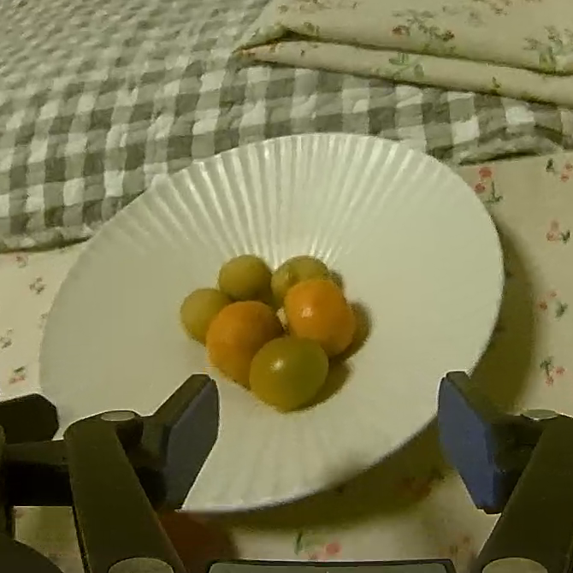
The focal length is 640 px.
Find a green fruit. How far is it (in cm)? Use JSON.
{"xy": [287, 374], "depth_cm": 24.5}
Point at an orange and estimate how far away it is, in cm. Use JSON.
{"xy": [321, 316], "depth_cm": 26.2}
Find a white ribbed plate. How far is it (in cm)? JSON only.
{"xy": [392, 219], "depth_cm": 30.2}
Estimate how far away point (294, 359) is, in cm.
24.6
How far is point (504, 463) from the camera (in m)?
0.090
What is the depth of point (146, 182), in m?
0.372
